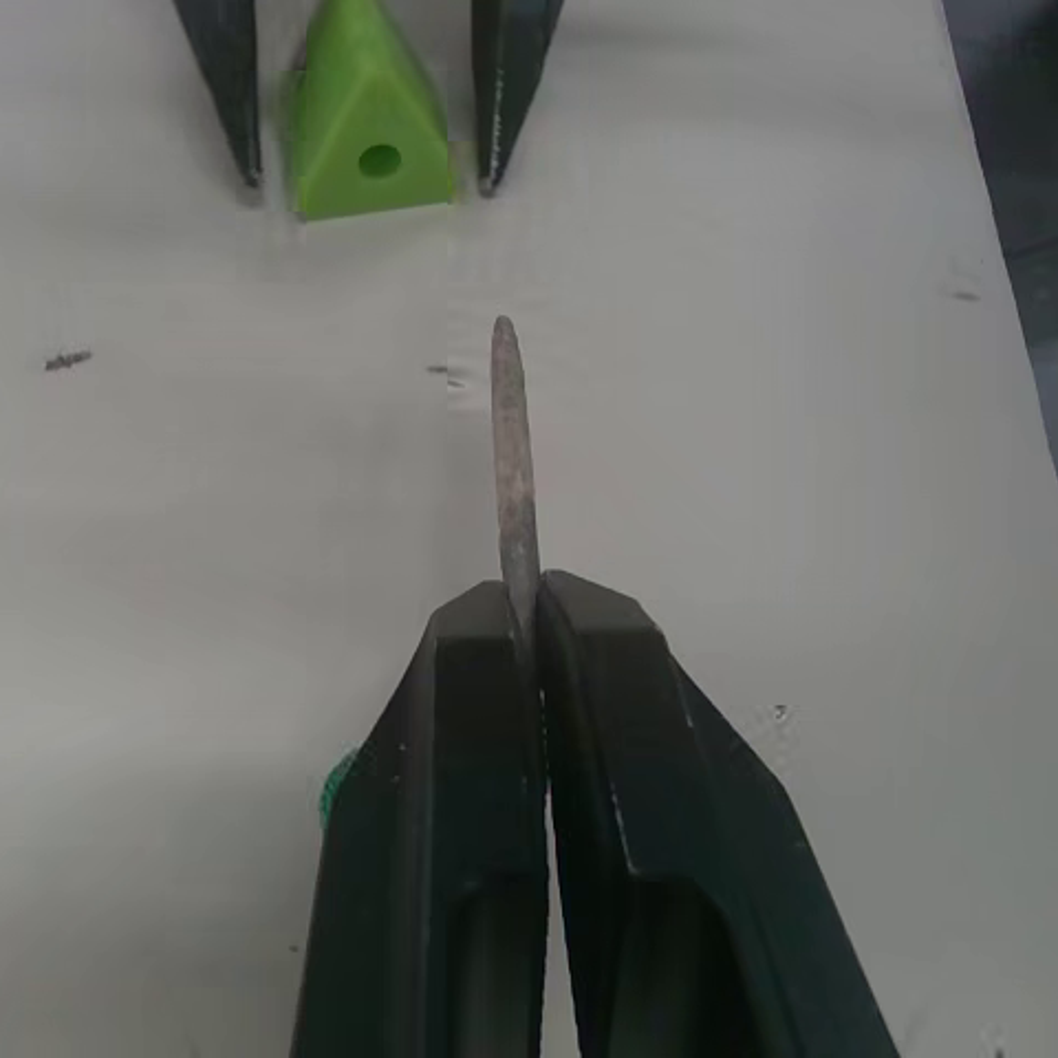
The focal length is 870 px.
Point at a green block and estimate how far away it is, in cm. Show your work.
Location: (366, 144)
Edges: (291, 114), (435, 94)
Size in pixels = √((435 - 291)² + (114 - 94)²) = 145 px
True size ≈ 2.6 cm
Distance = focal length × true size / size in pixels = 870 × 2.6 / 145 = 15.6 cm
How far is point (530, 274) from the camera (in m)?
0.153
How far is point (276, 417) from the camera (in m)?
0.136
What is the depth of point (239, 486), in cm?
13.0
